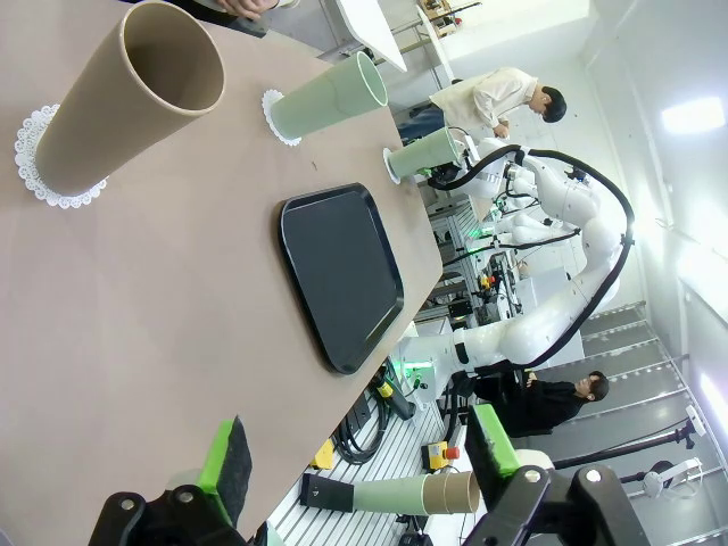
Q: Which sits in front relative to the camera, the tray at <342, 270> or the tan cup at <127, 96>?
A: The tan cup
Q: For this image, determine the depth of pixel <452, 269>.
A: 246.8 cm
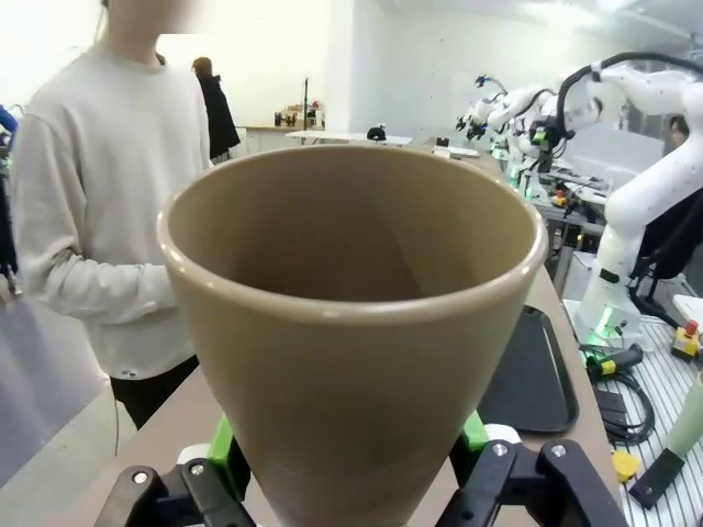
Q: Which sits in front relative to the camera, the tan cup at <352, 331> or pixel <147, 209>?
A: The tan cup at <352, 331>
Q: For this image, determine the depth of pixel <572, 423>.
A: 44.8 cm
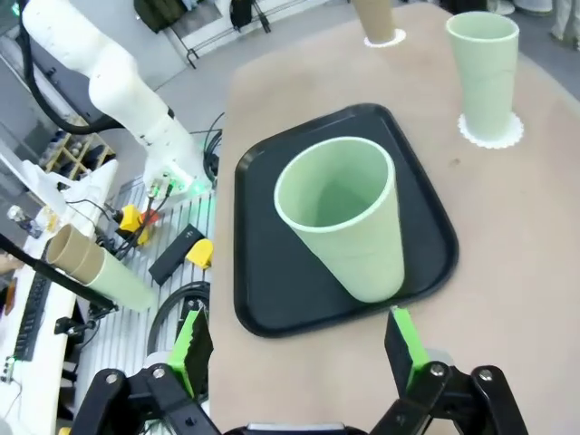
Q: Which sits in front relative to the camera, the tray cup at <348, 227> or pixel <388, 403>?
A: The tray cup at <348, 227>
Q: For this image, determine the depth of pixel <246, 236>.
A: 45.1 cm
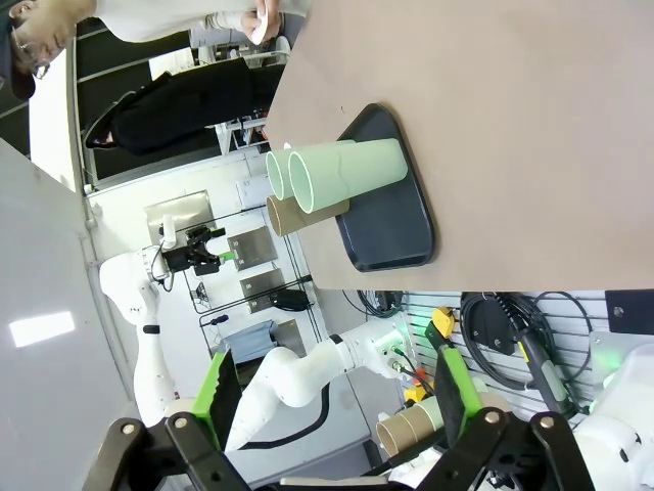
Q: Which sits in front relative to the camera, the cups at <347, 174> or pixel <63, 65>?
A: The cups at <347, 174>
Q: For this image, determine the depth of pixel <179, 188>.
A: 402.5 cm
